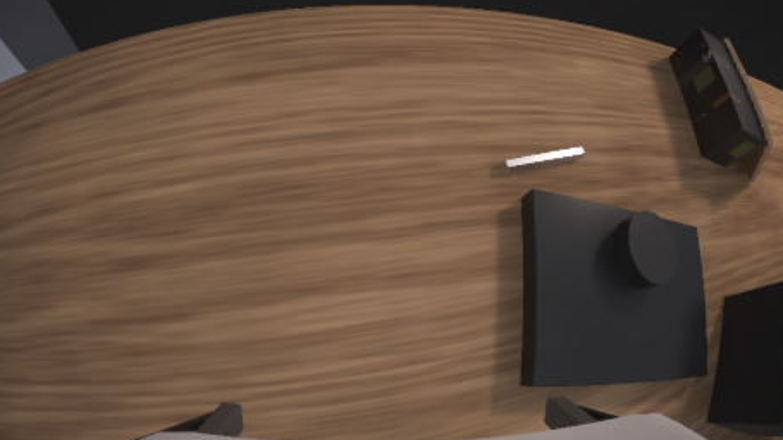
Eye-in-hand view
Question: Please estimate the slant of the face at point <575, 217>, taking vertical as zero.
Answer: Around 90°.

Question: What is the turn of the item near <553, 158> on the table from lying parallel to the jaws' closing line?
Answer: Around 16°.

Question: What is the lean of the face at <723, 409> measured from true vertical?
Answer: Around 0°.

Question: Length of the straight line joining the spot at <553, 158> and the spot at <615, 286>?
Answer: Around 8.0 cm.

